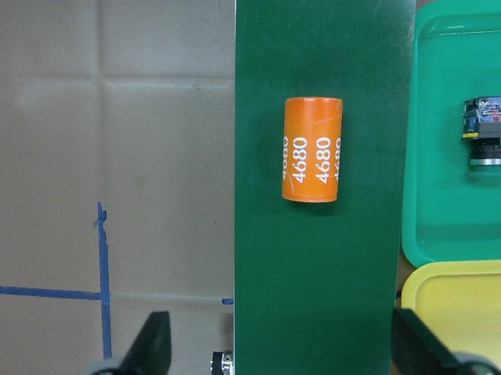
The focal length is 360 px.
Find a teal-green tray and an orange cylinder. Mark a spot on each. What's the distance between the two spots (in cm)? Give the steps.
Teal-green tray: pixel (451, 214), depth ≈ 38.4 cm
Orange cylinder: pixel (311, 126), depth ≈ 28.5 cm
Gap in the image plane ≈ 18.1 cm
Depth gap = 38.4 − 28.5 = 9.9 cm
Total distance = √(gap in the image plane² + depth gap²) = √(18.1² + 9.9²) = 20.6 cm
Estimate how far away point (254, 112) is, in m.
0.310
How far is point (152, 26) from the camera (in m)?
0.378
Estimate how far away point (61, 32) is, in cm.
38.5
